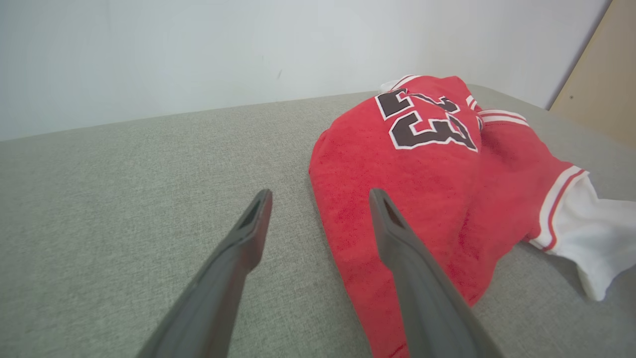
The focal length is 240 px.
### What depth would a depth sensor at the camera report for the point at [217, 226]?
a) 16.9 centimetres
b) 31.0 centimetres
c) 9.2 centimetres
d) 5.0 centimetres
a

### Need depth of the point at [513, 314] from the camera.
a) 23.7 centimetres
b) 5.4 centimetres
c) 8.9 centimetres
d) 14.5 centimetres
d

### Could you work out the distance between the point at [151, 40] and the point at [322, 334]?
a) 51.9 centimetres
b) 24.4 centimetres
a

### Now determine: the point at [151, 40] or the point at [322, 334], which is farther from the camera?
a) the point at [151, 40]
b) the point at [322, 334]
a

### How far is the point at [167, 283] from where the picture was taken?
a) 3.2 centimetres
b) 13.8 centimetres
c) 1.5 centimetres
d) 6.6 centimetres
b

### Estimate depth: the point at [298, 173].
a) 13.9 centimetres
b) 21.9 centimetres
b

